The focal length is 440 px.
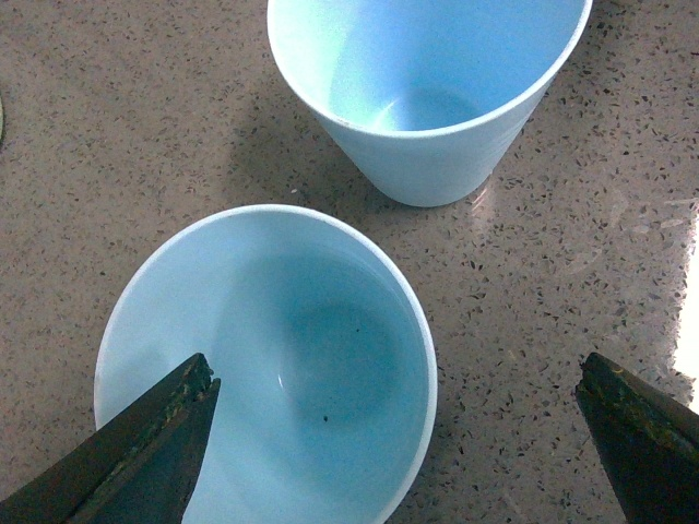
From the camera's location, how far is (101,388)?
0.097 metres

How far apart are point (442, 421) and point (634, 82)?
152 millimetres

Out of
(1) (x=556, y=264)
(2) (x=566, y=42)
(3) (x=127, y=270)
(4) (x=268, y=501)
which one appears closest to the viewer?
(2) (x=566, y=42)

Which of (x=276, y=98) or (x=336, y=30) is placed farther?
(x=276, y=98)

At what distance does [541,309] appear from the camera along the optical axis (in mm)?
162

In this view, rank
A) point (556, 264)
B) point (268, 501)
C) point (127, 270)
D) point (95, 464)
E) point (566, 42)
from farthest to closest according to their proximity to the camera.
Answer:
point (127, 270) > point (556, 264) > point (268, 501) > point (566, 42) > point (95, 464)

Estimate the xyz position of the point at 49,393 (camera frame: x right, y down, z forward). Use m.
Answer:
(-0.135, 0.056, 0.195)

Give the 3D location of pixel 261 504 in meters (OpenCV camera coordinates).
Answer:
(-0.024, 0.064, 0.118)

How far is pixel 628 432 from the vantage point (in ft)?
0.272

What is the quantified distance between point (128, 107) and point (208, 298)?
14.4 cm

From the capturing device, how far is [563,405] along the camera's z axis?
0.154 m

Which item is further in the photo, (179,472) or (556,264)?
(556,264)

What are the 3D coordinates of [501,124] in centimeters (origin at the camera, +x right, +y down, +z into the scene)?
(3.4, -3.2, 9.7)

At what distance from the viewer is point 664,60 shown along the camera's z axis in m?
0.170

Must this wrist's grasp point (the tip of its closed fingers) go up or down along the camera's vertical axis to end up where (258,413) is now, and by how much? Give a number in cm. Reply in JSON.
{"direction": "down", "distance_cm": 3.0}

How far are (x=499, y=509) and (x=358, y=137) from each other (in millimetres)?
136

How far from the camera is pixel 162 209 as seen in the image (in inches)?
7.88

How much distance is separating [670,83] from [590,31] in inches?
1.48

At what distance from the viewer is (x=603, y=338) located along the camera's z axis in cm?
15.6

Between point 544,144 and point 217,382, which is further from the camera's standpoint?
point 544,144

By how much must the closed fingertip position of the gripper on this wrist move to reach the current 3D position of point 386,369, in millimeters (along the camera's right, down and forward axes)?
(5, 17, 64)

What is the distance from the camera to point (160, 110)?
21.0cm

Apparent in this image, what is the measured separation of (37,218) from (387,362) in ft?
0.605

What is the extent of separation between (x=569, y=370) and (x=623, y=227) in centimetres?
5.7

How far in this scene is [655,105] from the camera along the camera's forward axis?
0.167 metres

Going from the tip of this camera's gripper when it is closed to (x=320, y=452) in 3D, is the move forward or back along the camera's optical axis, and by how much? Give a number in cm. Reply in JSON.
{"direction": "forward", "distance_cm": 5.6}

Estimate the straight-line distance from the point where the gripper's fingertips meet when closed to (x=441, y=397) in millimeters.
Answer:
71
